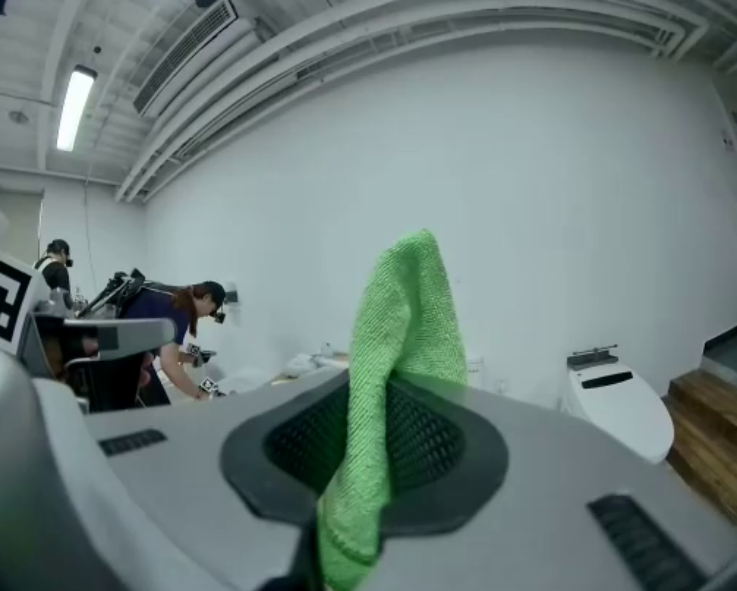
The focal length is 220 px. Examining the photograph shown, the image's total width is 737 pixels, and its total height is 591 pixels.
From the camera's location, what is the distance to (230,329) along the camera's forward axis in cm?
182.1

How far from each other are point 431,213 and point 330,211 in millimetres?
639

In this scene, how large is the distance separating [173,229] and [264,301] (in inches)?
72.23

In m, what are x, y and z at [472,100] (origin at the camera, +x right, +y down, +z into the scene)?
(0.622, -1.136, 0.930)

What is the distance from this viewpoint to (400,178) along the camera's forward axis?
1156 millimetres

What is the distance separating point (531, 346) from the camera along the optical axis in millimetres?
1024

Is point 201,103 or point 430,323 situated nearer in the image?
point 430,323

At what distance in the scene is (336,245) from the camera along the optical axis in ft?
4.45

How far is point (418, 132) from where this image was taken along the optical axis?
3.536 ft

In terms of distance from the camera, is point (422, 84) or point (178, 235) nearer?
point (422, 84)

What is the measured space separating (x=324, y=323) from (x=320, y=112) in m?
1.53

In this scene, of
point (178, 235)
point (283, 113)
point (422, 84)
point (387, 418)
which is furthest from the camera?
point (178, 235)

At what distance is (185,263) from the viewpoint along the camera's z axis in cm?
203.5

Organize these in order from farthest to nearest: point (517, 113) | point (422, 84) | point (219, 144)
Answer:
point (219, 144) → point (422, 84) → point (517, 113)

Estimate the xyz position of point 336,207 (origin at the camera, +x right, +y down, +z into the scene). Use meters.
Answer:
(-0.208, -0.556, 1.321)

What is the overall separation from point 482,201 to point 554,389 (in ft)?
3.71

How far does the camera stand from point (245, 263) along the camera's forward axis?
5.449 ft

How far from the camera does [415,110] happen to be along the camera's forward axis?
1057 millimetres

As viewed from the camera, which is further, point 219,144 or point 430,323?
point 219,144

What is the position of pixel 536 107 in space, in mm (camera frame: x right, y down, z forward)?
(987, -1053, 804)

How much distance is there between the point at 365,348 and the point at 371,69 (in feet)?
6.20

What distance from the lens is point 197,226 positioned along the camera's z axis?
1.89 metres

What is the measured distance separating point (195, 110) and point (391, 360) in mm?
2247
